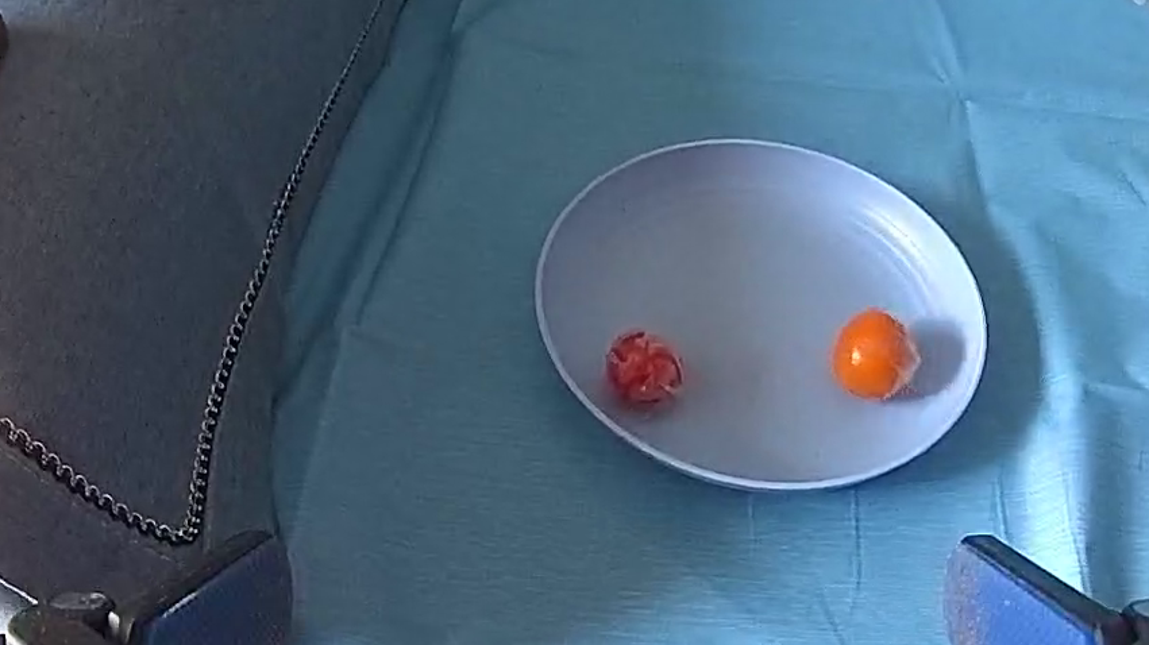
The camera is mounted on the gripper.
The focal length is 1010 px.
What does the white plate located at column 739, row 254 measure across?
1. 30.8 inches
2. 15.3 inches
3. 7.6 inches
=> 3. 7.6 inches
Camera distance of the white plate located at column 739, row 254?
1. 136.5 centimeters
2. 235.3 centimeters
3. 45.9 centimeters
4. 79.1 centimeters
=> 3. 45.9 centimeters
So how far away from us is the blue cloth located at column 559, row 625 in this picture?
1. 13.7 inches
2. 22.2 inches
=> 1. 13.7 inches
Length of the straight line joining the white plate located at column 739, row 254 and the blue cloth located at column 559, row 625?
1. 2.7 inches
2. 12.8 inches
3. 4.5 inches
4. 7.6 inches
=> 4. 7.6 inches
